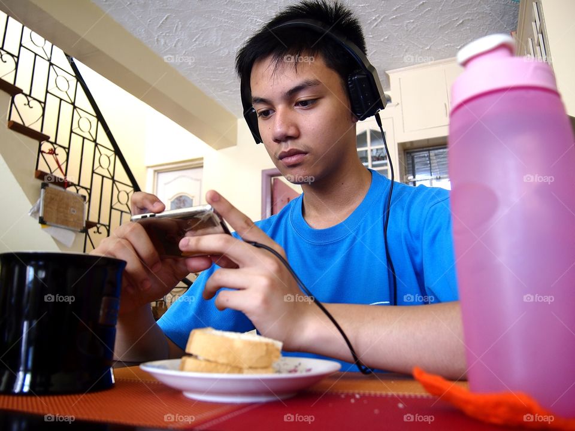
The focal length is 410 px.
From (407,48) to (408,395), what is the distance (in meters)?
3.24

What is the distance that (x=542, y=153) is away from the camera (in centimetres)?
26

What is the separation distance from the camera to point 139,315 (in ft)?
2.35

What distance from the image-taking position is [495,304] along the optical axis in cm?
26

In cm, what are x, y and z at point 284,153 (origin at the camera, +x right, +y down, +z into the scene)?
(-1, -14, 92)

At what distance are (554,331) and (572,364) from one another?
0.09 ft

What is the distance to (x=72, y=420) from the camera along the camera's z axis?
271 mm

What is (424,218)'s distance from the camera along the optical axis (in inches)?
32.4

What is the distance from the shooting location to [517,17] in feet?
8.87

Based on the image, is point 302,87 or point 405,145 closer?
point 302,87

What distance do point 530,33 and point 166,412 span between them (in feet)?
9.03

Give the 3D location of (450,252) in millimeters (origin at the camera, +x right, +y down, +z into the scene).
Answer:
(270, 61, 679)

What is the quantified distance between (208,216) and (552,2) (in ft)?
5.79

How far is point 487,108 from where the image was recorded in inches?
10.6

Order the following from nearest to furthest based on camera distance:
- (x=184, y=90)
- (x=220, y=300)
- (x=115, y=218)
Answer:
(x=220, y=300)
(x=184, y=90)
(x=115, y=218)

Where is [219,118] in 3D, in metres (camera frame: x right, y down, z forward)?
(-0.67, -0.95, 4.00)

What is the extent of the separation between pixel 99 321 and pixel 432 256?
0.57 metres

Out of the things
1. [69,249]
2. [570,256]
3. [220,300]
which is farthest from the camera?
[69,249]

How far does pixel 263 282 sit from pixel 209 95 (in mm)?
3655

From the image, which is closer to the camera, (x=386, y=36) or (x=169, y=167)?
(x=386, y=36)

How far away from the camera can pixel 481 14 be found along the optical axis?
2.74 metres

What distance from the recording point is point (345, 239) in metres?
0.92

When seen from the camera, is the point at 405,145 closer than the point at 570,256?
No
